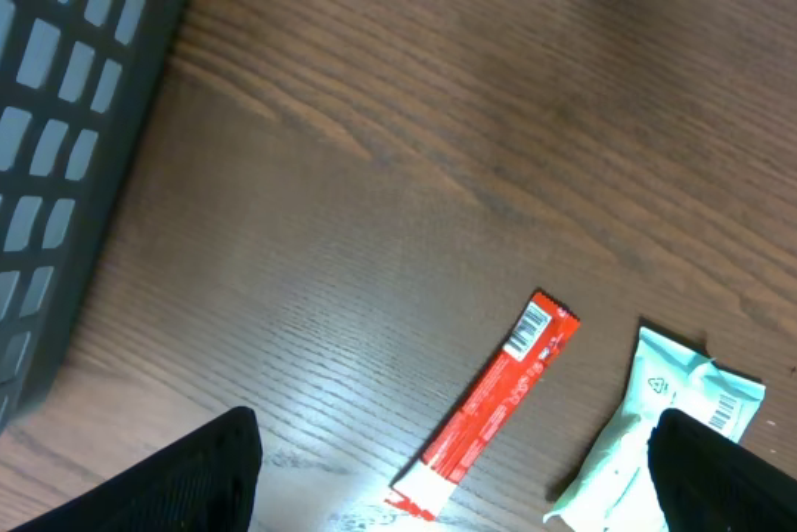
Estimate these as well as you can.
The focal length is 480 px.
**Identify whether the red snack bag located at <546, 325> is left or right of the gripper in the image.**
Looks like right.

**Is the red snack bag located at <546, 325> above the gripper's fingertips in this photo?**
Yes.

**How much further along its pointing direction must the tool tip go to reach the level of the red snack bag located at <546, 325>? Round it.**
About 17 cm, forward only.

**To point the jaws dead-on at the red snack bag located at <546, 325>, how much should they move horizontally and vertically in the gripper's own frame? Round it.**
It's 6 cm right and 8 cm down.

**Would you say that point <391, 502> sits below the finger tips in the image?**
Yes.

